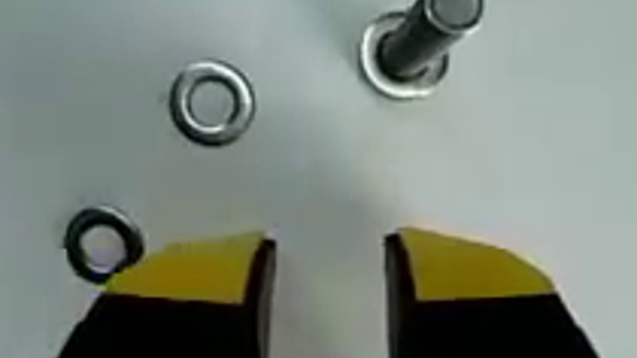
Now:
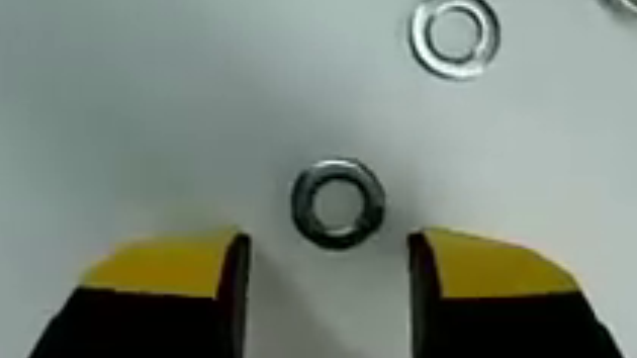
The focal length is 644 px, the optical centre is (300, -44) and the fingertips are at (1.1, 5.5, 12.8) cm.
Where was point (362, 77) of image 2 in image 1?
[135, 134]
